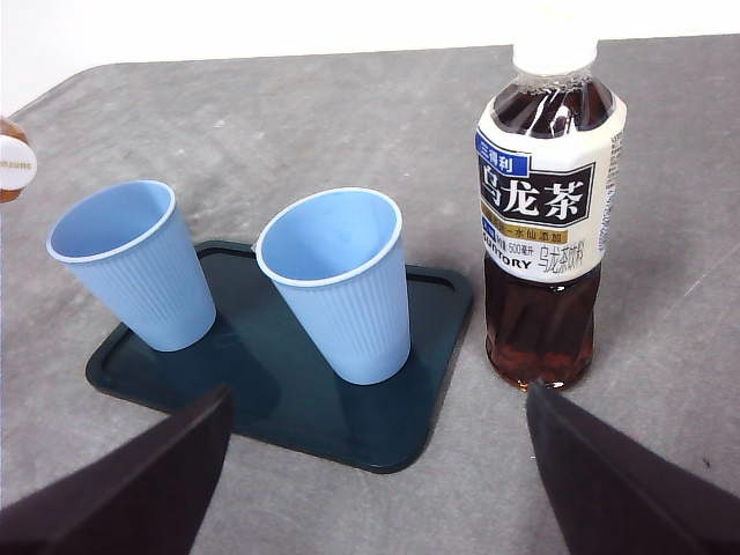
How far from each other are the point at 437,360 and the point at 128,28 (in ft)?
2.507

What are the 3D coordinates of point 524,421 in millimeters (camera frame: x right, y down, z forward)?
(84, 84, 302)

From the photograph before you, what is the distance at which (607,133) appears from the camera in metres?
0.197

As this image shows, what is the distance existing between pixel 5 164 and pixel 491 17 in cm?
53.9

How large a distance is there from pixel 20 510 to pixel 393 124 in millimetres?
539

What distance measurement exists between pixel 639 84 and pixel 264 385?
18.55 inches

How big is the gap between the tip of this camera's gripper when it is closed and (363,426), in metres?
0.201

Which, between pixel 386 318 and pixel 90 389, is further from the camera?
pixel 90 389

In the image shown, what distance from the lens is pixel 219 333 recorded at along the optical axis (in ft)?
1.282

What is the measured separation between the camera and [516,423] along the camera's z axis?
0.302 metres

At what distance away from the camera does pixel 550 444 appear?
0.350 feet

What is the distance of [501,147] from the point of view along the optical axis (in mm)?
203

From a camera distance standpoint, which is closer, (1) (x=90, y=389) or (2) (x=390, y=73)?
(1) (x=90, y=389)

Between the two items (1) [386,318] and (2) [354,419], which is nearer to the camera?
(1) [386,318]

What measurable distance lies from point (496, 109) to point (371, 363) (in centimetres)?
17.0

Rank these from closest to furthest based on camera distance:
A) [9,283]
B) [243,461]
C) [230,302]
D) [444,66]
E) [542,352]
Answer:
[542,352] → [243,461] → [230,302] → [9,283] → [444,66]

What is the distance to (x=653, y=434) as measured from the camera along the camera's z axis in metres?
0.284

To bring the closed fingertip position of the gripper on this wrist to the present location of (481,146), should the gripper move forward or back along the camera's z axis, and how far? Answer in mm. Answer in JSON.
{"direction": "forward", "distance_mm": 90}

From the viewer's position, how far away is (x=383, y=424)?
12.31 inches

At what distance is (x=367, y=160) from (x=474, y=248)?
17.4 centimetres

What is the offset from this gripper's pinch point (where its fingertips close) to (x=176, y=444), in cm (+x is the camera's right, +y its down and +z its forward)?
(-3.7, 0.1, -2.9)

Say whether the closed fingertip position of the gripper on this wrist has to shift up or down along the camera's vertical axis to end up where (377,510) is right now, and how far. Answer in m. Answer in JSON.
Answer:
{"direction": "down", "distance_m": 0.097}

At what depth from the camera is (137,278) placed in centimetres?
32.9

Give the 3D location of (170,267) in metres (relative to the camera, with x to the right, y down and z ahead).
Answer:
(-0.136, -0.005, 0.341)

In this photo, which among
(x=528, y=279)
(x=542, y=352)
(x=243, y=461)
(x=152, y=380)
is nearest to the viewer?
(x=528, y=279)

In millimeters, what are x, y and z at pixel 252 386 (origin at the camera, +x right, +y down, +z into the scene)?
(-85, 74, 350)

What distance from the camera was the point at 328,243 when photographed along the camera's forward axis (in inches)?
12.98
